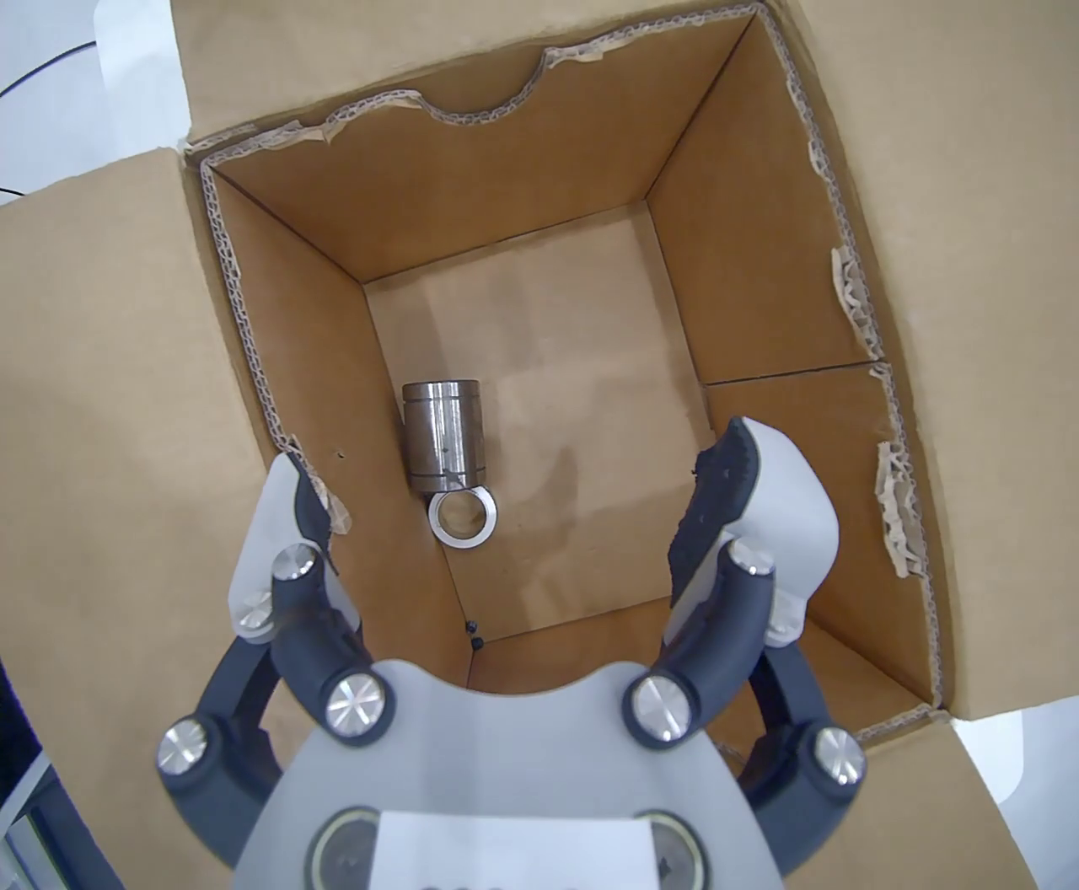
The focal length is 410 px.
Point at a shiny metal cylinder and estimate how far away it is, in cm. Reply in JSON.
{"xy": [443, 418], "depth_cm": 25.2}
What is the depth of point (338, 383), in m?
0.212
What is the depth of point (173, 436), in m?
0.138
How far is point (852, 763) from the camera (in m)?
0.062
